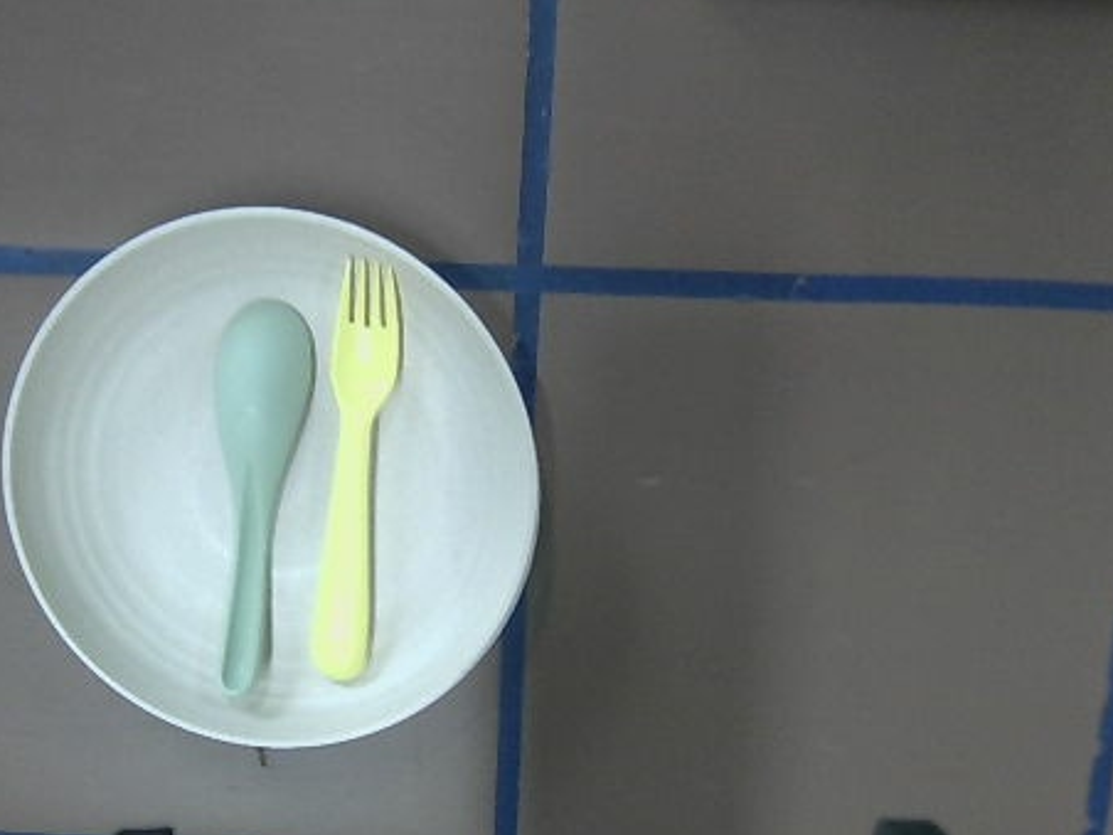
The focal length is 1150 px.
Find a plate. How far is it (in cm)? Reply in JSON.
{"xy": [114, 481], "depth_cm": 44.0}
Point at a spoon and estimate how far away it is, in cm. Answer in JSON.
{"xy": [267, 346], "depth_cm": 42.2}
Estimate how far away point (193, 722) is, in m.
0.441
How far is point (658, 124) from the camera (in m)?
0.408
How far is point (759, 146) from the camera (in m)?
0.408
